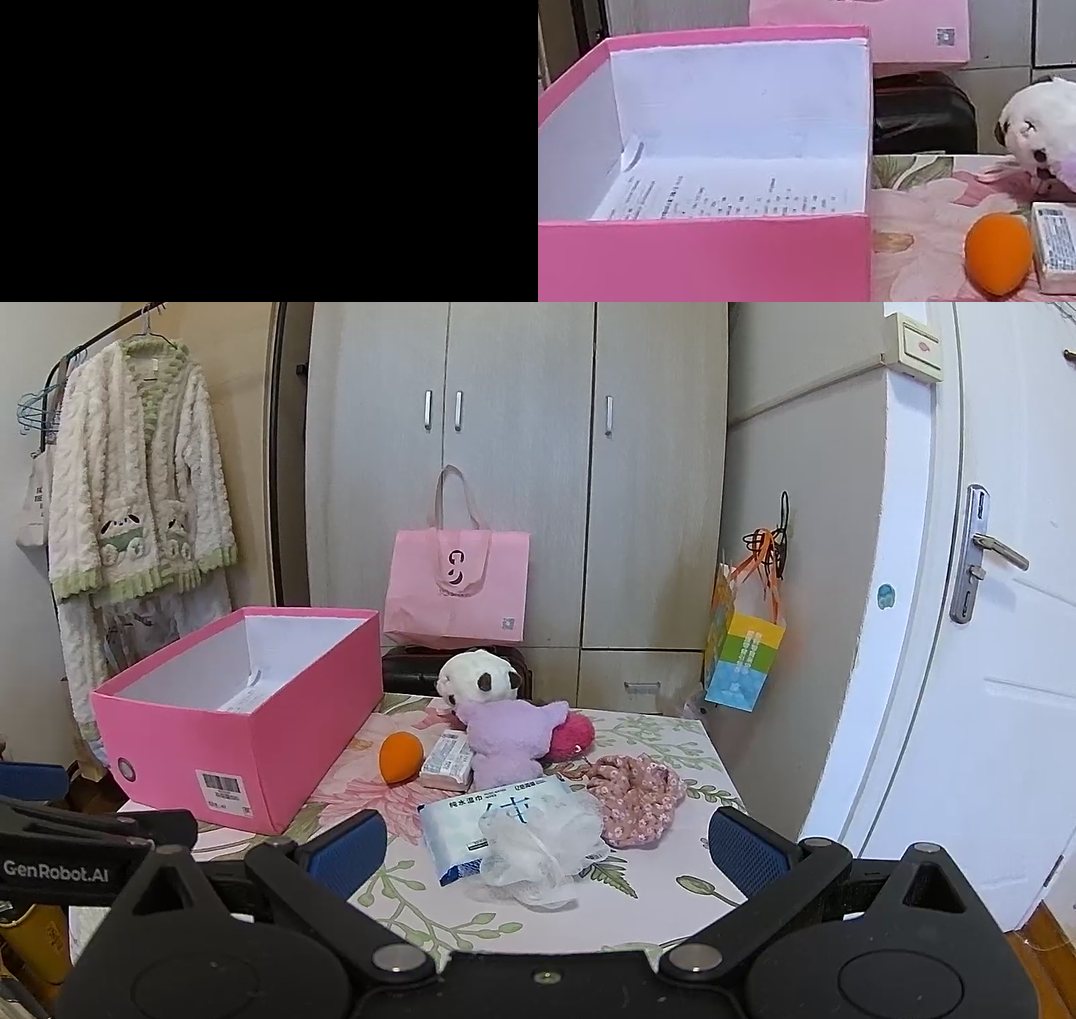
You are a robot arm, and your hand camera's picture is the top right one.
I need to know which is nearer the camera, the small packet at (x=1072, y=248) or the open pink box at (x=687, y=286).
the open pink box

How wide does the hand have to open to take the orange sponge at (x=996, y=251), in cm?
about 3.9 cm

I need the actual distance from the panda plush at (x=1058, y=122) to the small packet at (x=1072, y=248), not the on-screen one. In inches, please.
about 3.5 in

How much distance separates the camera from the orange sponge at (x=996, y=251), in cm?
about 40.9 cm

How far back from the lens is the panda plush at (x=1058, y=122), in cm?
about 45.8 cm

